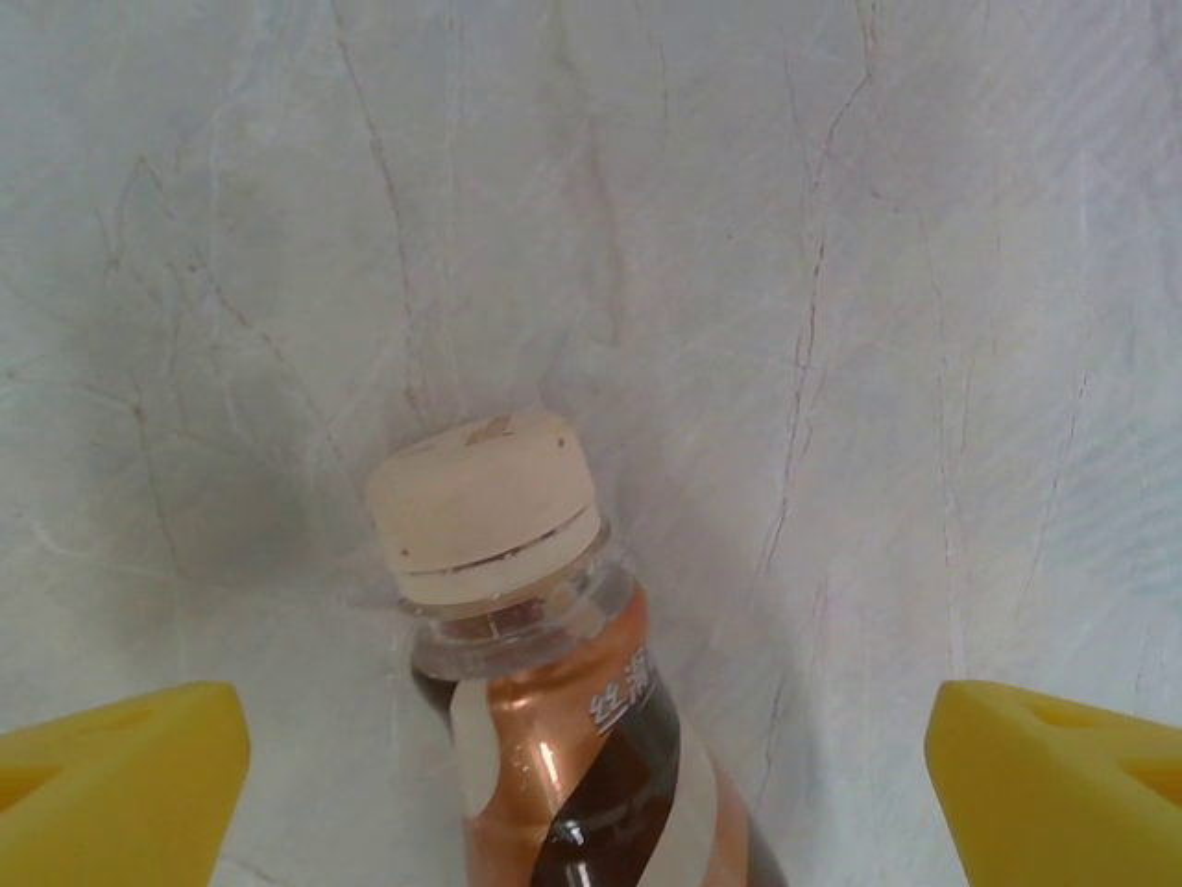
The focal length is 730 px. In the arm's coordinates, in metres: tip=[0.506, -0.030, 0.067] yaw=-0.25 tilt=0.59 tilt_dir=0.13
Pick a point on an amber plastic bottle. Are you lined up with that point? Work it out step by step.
Amber plastic bottle: at (593, 789)
Where the gripper would land: (568, 703)
Error right in the image ≈ 0.002 m
Error up in the image ≈ -0.013 m
Image right, in the arm's axes = (cos(yaw), sin(yaw)) = (cos(-0.25), sin(-0.25)) = (0.969, -0.247)
Image up, in the arm's axes = (-sin(yaw), cos(yaw)) = (0.247, 0.969)
Move = error right × image right + error up × image up = 0.002 × (0.969, -0.247) + (-0.013) × (0.247, 0.969) = (-0.001, -0.013) m
New position = tip + move = (0.506, -0.030) + (-0.001, -0.013) = (0.505, -0.043) m
Distance to move = √((-0.001)² + (-0.013)²) = 0.013 m
Lined up (within 0.02 m)? 0.013 < 0.02, so yes
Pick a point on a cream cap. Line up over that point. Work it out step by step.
Cream cap: at (482, 509)
Where the gripper would land: (568, 703)
Error right in the image ≈ -0.008 m
Error up in the image ≈ 0.027 m
Image right, in the arm's axes = (cos(yaw), sin(yaw)) = (cos(-0.25), sin(-0.25)) = (0.969, -0.247)
Image up, in the arm's axes = (-sin(yaw), cos(yaw)) = (0.247, 0.969)
Move = error right × image right + error up × image up = -0.008 × (0.969, -0.247) + 0.027 × (0.247, 0.969) = (-0.001, 0.028) m
New position = tip + move = (0.506, -0.030) + (-0.001, 0.028) = (0.505, -0.002) m
Distance to move = √((-0.001)² + 0.028²) = 0.028 m
Already lined up (within 0.02 m)? 0.028 ≥ 0.02, so no
